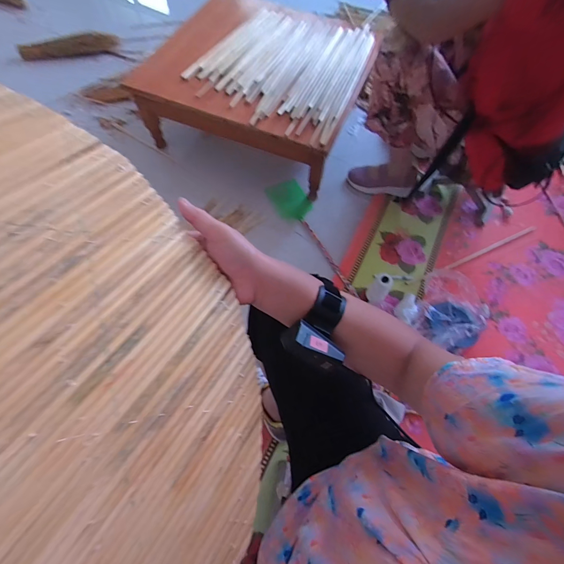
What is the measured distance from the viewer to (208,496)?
0.878 feet

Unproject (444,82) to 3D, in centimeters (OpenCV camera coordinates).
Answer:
(41.0, -49.2, 77.9)

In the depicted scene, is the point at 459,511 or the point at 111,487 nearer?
the point at 459,511

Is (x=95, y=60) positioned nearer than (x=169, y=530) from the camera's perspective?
No

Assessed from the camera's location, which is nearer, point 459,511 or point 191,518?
point 459,511

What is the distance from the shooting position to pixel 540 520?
6.08 inches

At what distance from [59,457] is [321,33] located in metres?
1.390

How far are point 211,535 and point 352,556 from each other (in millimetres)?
123

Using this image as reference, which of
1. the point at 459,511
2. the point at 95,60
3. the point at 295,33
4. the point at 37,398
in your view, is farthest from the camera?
the point at 95,60

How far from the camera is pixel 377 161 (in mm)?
1157

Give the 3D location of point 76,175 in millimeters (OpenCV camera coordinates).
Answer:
(-170, -87, 273)

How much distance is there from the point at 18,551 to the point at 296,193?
1.041 metres

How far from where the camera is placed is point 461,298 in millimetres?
858

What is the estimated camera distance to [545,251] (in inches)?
36.38

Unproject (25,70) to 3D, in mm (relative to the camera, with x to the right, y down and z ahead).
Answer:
(-1080, -885, 1432)

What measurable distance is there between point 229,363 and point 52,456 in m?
0.148

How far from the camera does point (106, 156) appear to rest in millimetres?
291

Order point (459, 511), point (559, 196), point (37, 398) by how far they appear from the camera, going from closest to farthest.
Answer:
point (459, 511)
point (37, 398)
point (559, 196)

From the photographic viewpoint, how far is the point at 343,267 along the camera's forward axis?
0.968 metres

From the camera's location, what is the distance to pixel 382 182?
3.407 feet

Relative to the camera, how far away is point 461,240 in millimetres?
971

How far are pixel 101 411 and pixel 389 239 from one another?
0.929 metres

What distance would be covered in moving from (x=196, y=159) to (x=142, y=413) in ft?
3.577
